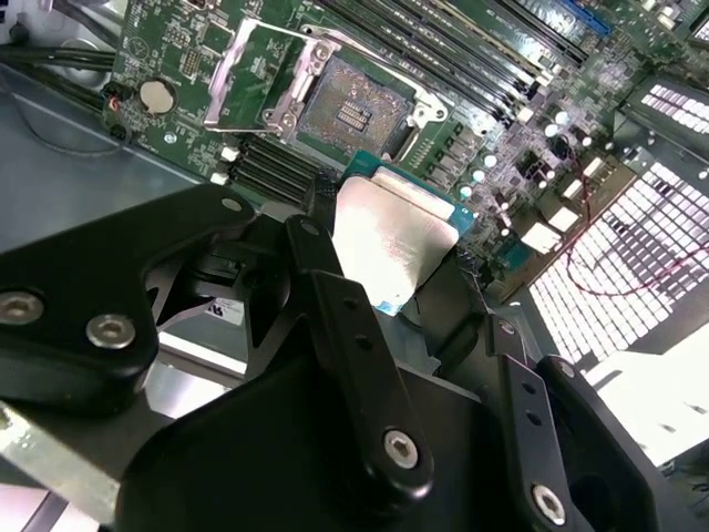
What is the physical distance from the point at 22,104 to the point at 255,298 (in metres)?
0.263

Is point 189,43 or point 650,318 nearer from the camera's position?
point 650,318

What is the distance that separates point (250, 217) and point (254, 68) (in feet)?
0.652

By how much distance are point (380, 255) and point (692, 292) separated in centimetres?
15.9

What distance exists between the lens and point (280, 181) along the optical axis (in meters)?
0.306

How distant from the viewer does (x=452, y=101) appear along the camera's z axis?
0.900ft

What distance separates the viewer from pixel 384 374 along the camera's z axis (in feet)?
0.239

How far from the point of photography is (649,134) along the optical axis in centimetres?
26.8

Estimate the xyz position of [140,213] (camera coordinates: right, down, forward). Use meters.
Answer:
(-0.042, -0.010, 0.086)

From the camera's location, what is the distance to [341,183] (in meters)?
0.137

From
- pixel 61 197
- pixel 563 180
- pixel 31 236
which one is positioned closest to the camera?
pixel 31 236

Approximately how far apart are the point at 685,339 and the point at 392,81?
20.3 centimetres

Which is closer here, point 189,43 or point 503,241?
point 189,43

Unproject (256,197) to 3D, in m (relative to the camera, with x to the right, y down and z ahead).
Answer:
(-0.068, -0.047, 0.313)

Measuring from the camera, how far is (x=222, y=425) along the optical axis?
61 millimetres

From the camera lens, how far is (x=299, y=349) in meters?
0.090

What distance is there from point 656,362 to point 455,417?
163 mm

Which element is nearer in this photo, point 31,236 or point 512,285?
point 31,236

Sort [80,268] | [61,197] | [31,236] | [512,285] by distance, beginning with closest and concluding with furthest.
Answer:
[80,268]
[31,236]
[61,197]
[512,285]

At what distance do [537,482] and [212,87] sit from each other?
210mm

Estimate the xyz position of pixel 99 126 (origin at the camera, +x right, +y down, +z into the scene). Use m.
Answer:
(-0.169, -0.091, 0.290)

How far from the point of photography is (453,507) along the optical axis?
6.5cm

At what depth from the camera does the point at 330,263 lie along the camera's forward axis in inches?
3.90
